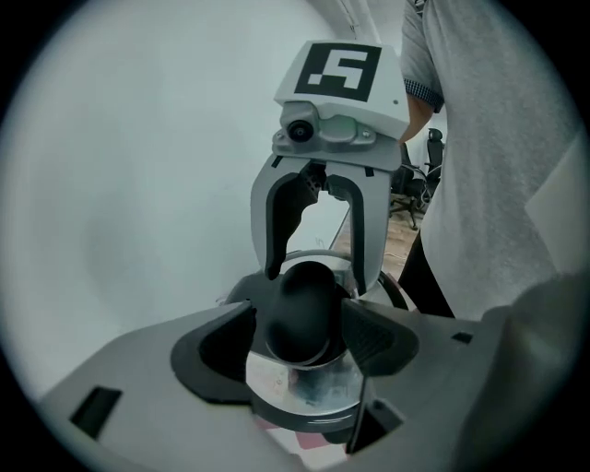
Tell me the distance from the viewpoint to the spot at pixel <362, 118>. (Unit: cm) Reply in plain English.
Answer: The spot at pixel <362, 118> sits 8.8 cm from the camera.
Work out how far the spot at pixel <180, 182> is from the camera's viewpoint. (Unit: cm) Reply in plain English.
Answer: From the lens, the spot at pixel <180, 182> is about 29.1 cm away.
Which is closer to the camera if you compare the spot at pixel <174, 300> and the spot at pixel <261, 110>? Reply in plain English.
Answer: Weighing the spot at pixel <174, 300> against the spot at pixel <261, 110> for camera distance, the nearer is the spot at pixel <174, 300>.
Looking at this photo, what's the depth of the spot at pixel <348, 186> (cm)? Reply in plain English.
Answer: The distance from the camera to the spot at pixel <348, 186> is 11.1 cm.
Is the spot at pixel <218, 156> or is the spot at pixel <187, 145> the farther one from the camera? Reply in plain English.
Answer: Measured from the camera, the farther of the spot at pixel <218, 156> and the spot at pixel <187, 145> is the spot at pixel <218, 156>.
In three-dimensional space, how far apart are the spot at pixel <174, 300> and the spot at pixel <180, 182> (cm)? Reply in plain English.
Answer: Measured in 3D, the distance from the spot at pixel <174, 300> to the spot at pixel <180, 182> is 33.5 cm.
